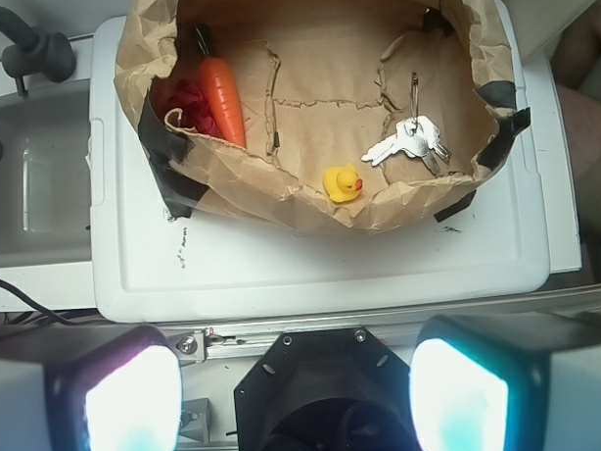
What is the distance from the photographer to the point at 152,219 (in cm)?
28.6

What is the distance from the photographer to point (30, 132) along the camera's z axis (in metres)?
0.293

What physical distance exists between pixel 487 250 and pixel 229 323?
9.48 inches

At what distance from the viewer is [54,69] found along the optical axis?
0.284 meters

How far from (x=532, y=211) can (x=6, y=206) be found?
1.661ft

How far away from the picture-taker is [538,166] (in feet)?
0.986

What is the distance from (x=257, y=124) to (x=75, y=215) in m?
0.192

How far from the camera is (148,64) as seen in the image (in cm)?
18.2

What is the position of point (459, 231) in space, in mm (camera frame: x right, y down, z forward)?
(143, 6, 293)

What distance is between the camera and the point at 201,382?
0.273 meters

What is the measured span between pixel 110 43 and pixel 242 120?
164 millimetres

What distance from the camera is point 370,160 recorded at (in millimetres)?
296

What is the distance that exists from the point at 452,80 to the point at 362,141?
0.320 ft

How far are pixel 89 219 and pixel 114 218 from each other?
29 millimetres

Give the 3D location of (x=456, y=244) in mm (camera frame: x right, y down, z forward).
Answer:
(140, 17, 292)

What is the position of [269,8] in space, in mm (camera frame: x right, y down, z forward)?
(-27, -197, 286)

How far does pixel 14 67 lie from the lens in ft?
0.871

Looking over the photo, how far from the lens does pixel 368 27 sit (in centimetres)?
30.1
